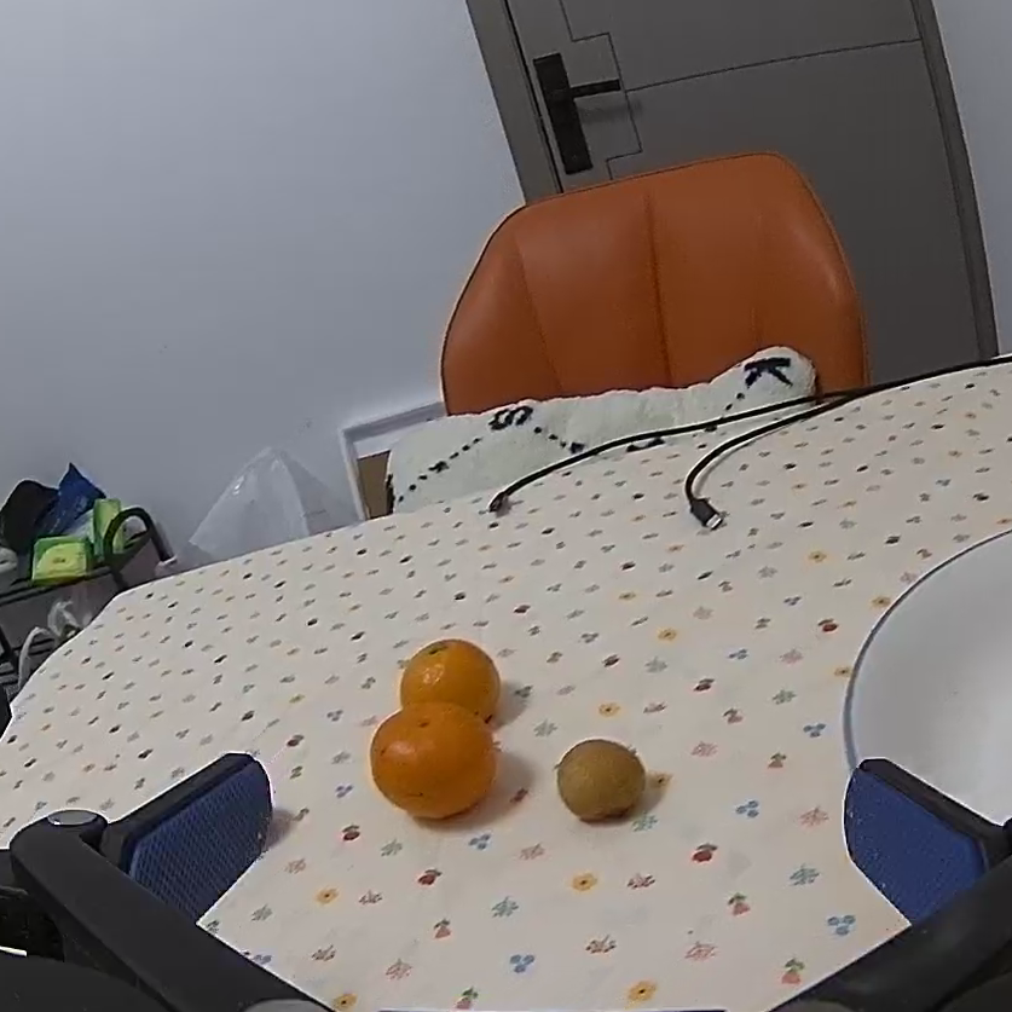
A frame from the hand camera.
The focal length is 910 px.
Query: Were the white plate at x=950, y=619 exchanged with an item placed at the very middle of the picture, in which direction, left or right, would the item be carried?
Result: right
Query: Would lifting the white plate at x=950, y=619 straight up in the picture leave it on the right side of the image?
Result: yes
